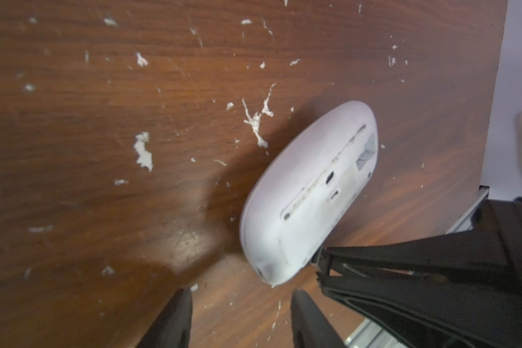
What's the end-to-end length of the white mouse? Reply in plain English.

Estimated 10.4 cm.

Camera distance of the white mouse? Reply in plain English.

Its depth is about 10.5 cm.

